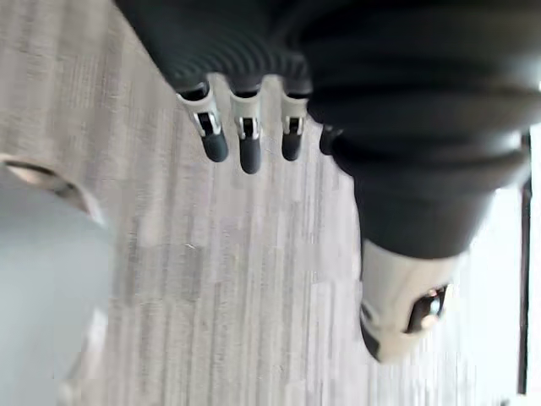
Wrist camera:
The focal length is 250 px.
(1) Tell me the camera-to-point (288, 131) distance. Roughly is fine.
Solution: Roughly 163 millimeters
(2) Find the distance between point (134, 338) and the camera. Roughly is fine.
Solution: Roughly 528 millimeters
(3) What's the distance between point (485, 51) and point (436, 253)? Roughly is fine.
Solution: Roughly 45 millimeters
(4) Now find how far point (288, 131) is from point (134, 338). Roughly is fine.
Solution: Roughly 569 millimeters
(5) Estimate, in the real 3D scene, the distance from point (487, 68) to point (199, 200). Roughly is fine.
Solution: Roughly 616 millimeters
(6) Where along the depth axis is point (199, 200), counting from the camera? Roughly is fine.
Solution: Roughly 619 millimeters
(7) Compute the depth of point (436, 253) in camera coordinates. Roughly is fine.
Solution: Roughly 67 millimeters
